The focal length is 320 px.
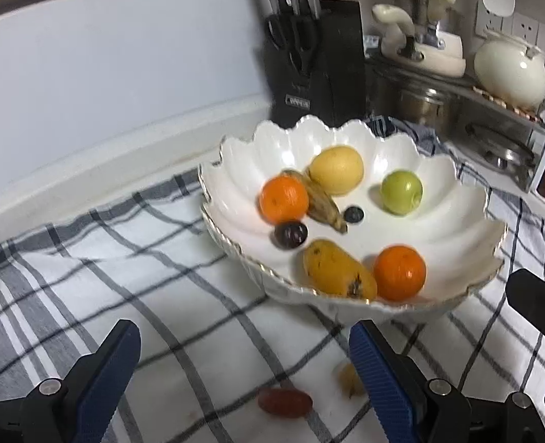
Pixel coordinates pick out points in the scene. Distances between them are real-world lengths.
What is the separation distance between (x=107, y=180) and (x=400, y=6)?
0.586 m

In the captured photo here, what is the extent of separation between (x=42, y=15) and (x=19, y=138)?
0.138m

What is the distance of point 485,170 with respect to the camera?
1.613 ft

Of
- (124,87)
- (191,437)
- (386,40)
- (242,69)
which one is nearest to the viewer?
(191,437)

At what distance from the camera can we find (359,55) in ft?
1.388

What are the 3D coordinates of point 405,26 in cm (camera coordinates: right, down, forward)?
(22.2, -31.5, 40.8)

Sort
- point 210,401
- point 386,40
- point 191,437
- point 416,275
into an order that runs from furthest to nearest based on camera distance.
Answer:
point 386,40
point 416,275
point 210,401
point 191,437

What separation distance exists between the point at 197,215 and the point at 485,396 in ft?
1.047

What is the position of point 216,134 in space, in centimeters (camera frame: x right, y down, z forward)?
(-8.0, -12.8, 44.6)

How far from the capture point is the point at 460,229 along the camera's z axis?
0.289m

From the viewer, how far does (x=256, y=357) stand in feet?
0.678

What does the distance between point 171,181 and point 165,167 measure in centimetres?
5.9

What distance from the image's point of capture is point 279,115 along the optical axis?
0.469 m

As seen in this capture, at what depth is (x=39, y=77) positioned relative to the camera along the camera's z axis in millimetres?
237

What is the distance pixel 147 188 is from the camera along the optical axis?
1.133 feet

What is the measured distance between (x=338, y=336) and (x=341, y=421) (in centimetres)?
6.7

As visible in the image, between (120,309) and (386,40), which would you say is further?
(386,40)

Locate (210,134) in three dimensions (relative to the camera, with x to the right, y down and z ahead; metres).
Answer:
(-0.088, -0.126, 0.437)

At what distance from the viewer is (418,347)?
216mm

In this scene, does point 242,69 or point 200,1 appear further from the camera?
point 242,69

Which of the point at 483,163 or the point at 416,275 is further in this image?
the point at 483,163

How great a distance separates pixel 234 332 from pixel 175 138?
0.279 m

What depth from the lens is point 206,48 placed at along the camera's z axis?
1.230ft
